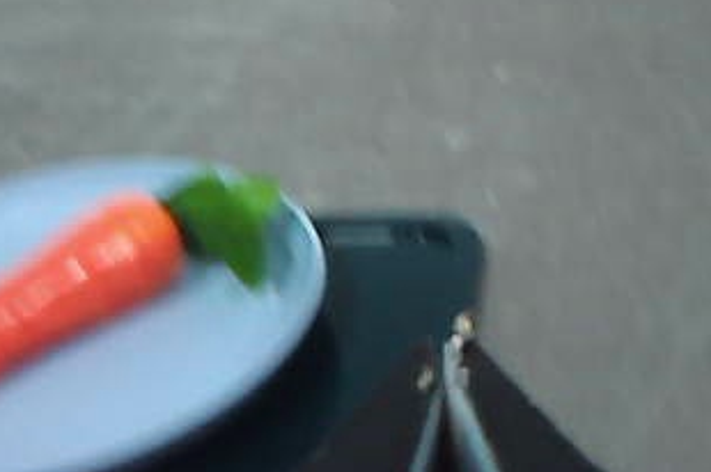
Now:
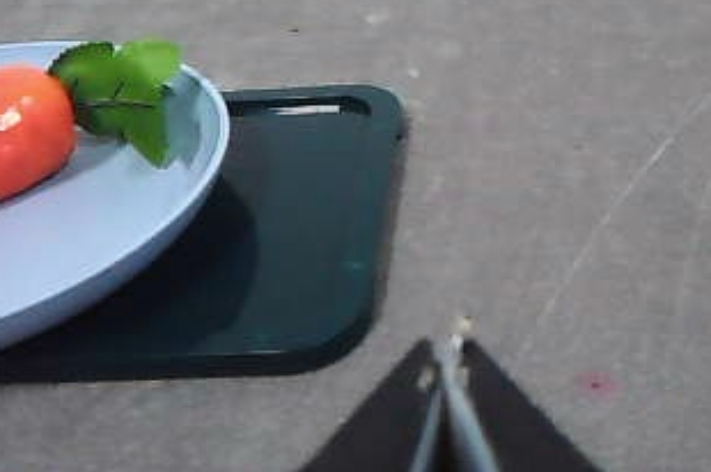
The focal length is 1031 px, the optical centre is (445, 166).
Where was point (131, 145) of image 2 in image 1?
[231, 269]
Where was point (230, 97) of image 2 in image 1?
[320, 225]
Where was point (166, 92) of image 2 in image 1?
[266, 224]
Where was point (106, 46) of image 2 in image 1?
[214, 180]
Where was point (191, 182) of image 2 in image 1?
[285, 312]
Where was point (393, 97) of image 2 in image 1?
[472, 228]
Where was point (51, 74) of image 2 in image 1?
[162, 204]
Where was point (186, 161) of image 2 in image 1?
[280, 289]
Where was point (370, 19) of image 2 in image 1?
[451, 141]
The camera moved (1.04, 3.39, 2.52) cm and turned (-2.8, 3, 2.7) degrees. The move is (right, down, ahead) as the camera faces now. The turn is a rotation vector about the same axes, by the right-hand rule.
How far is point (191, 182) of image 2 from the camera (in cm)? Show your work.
In image 1: (285, 312)
Lens distortion: small
With the camera's turn undone = (285, 312) rotated by (2.8, -3, -2.7) degrees = (236, 271)
Disparity in y = 271 - 182 = 89 px
Pixels from centre = 271 - 166 = 105 px
Depth = (focal length × move down - pixels from centre × move ahead) / disparity = (1031 × 3.39 - 105 × 2.52) / 89 = (3495.09 - 264.6) / 89 = 3230.49 / 89 = 36.3 cm
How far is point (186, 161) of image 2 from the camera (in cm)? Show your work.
In image 1: (280, 289)
Lens distortion: small
With the camera's turn undone = (280, 289) rotated by (2.8, -3, -2.7) degrees = (230, 248)
Disparity in y = 248 - 161 = 87 px
Pixels from centre = 248 - 166 = 82 px
Depth = (focal length × move down - pixels from centre × move ahead) / disparity = (1031 × 3.39 - 82 × 2.52) / 87 = (3495.09 - 206.64) / 87 = 3288.45 / 87 = 37.8 cm
